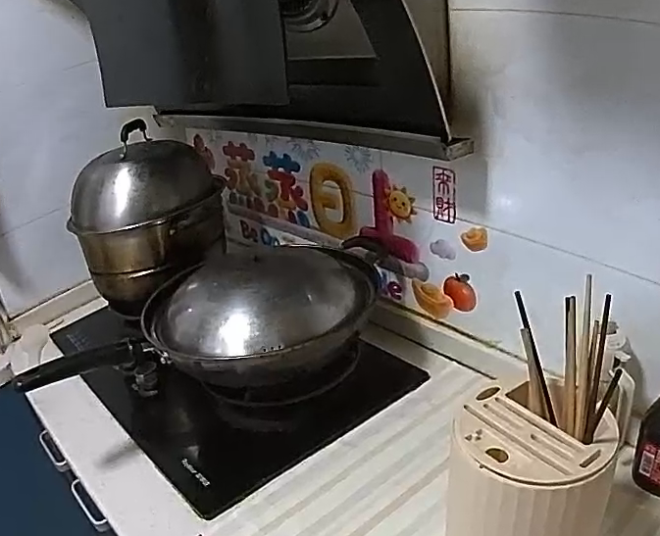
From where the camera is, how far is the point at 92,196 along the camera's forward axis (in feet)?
3.22

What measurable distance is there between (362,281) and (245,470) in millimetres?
315

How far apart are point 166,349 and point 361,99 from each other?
401mm

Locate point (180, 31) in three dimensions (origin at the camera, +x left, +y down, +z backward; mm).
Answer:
(215, -340, -787)

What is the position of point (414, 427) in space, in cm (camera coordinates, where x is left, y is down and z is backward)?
(-11.0, 20.9, -75.8)

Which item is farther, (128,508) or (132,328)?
(132,328)

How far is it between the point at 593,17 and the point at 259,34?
1.212ft

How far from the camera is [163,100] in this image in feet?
2.94

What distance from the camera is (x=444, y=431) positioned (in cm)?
74.2

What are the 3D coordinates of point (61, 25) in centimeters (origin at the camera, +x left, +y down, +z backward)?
(56.6, -53.1, -109.9)

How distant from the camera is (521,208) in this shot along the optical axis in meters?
0.74

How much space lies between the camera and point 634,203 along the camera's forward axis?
0.61 meters

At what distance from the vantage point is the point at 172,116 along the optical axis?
121.1 centimetres

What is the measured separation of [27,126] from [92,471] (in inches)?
29.31

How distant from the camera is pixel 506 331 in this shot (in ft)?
2.68

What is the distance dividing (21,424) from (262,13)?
2.984 feet

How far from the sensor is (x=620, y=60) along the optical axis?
0.57 m

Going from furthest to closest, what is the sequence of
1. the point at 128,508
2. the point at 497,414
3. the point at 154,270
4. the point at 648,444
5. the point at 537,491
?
the point at 154,270 > the point at 128,508 > the point at 648,444 > the point at 497,414 > the point at 537,491

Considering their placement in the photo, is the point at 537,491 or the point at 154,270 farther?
the point at 154,270

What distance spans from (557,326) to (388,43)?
1.380ft

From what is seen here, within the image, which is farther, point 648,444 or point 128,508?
point 128,508

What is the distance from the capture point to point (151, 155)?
101.5cm

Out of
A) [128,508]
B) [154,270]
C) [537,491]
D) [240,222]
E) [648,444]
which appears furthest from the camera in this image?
[240,222]
